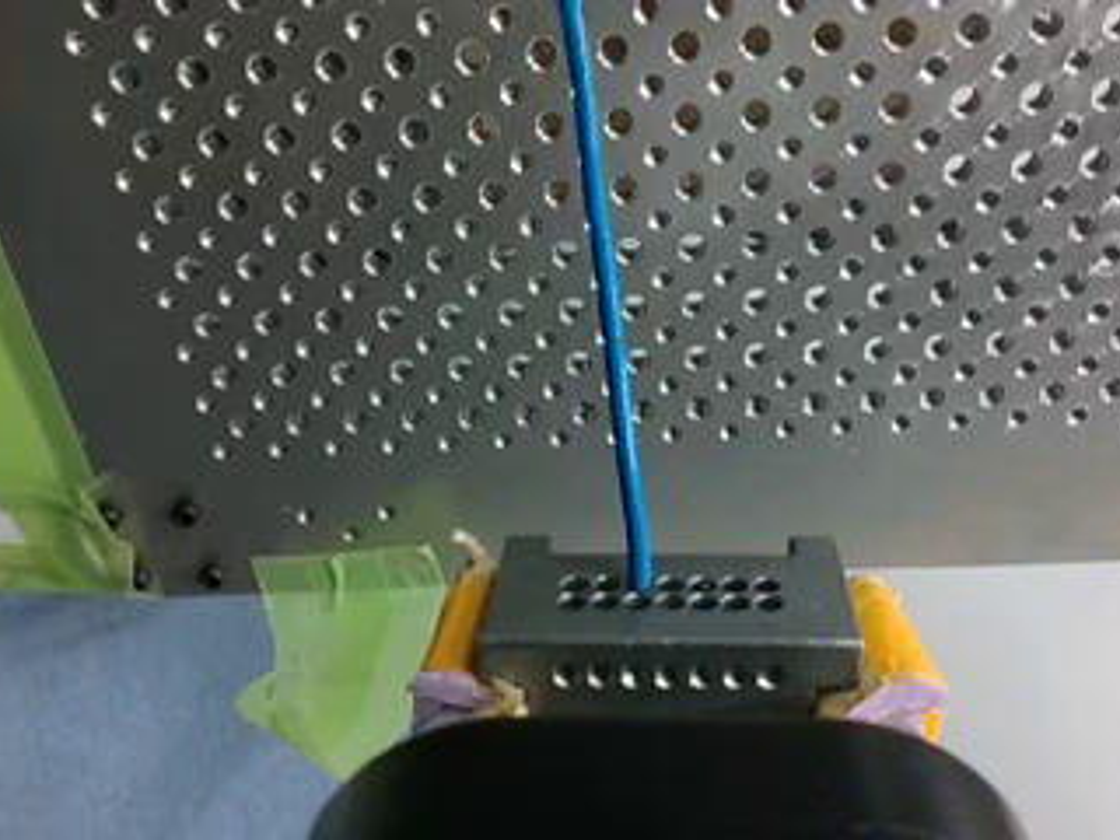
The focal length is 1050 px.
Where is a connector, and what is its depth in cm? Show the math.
Location: (666, 617)
Opposite edges: (481, 626), (855, 626)
Span in the image = 855 − 481 = 374 px
True span ≈ 4.0 cm
Depth = focal length × true span ÷ span in the image = 1050 × 4.0 ÷ 374 = 11.2 cm
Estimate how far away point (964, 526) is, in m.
0.39
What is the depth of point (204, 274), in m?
0.33
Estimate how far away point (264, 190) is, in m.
0.32
